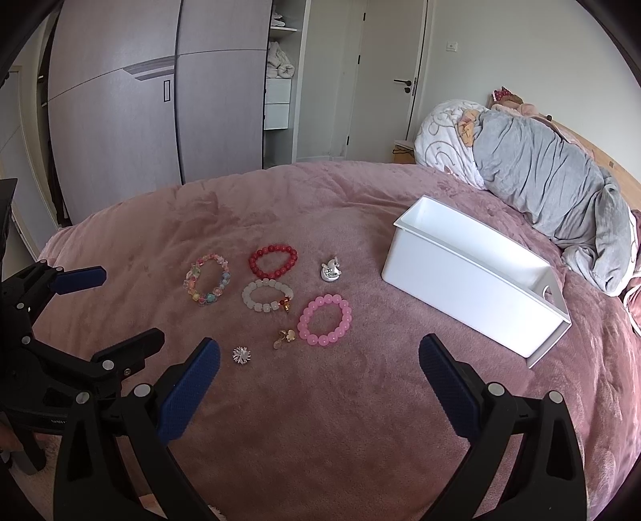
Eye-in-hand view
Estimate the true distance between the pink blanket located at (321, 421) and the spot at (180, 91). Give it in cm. 168.5 centimetres
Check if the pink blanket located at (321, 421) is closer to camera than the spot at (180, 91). yes
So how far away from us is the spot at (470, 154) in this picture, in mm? 756 millimetres
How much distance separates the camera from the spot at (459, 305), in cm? 29.7 centimetres
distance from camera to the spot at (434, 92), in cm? 137.4 centimetres
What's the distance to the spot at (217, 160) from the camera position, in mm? 1459 millimetres
